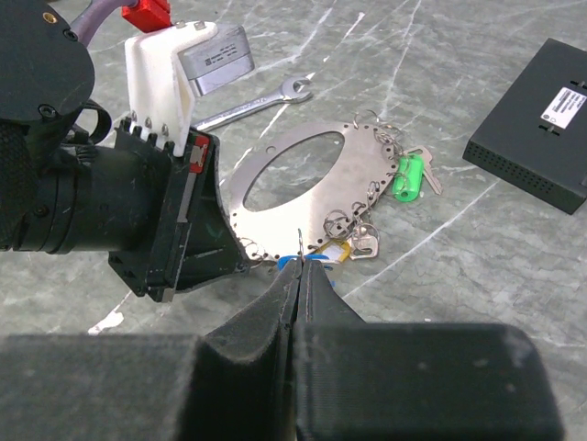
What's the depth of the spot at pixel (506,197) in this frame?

32.2 cm

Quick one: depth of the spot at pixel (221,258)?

28.3 cm

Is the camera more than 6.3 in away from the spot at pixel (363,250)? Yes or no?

yes

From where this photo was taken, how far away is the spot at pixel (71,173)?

18.9 cm

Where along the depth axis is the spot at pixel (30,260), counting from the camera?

35.5 cm

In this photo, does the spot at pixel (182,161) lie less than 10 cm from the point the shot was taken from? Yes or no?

no

